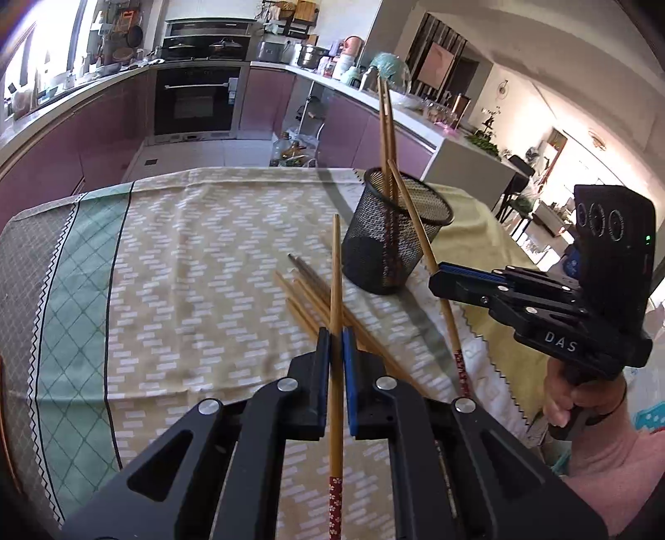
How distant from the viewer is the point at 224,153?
73.72 inches

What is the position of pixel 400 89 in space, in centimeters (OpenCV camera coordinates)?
(45.1, -123.1, 139.3)

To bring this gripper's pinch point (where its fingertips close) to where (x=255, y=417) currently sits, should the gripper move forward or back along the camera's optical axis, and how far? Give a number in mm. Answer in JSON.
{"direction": "back", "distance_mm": 68}

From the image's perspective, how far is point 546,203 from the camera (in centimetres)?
362.3

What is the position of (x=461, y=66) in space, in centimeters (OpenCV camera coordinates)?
(208.2, -330.3, 277.4)

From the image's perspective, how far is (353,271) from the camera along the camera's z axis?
0.250 m

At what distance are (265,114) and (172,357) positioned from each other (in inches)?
99.21

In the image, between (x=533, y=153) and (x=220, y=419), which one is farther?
(x=533, y=153)

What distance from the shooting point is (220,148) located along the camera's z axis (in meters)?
1.915

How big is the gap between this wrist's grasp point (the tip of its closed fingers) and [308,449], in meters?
0.084

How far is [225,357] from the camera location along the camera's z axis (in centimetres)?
16.3

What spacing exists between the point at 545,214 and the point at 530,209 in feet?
8.356

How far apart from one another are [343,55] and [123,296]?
1990mm

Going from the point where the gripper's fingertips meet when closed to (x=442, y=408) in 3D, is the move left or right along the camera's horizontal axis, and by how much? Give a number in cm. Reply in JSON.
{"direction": "right", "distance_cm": 3.5}

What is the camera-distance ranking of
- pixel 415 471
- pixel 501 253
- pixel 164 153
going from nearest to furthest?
pixel 415 471
pixel 501 253
pixel 164 153

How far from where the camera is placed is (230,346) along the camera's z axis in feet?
0.559

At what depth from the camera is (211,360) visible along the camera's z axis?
0.516 ft

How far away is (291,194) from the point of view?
1.069 ft

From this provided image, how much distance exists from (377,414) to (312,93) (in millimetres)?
1903

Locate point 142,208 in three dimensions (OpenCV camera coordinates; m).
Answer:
(-0.222, -0.070, 0.230)

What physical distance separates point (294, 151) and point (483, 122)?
13.709 feet

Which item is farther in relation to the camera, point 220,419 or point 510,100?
point 510,100

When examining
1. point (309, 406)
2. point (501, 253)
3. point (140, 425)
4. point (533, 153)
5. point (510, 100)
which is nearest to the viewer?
point (309, 406)

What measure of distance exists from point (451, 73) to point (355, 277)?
176.32 inches

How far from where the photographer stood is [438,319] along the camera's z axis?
0.248 m

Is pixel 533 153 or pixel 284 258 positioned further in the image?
pixel 533 153

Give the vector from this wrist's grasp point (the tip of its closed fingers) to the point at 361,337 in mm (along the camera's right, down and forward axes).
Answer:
(23, 23, 79)
